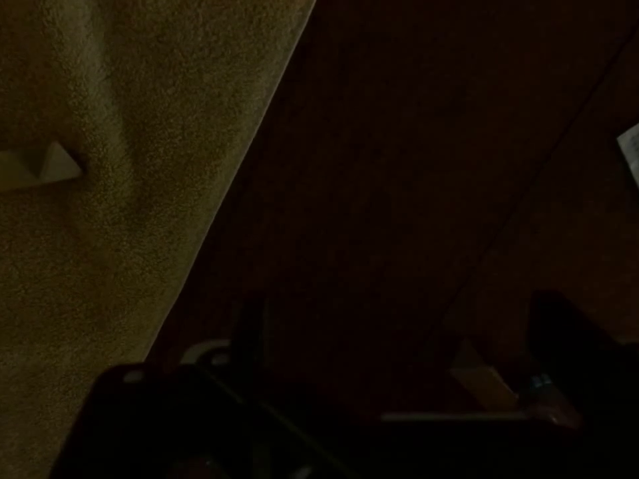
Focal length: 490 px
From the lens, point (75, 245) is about thirty centimetres away.
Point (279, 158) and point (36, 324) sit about nineteen centimetres from each other.
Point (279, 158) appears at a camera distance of twenty-nine centimetres.
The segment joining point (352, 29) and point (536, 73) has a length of eleven centimetres.
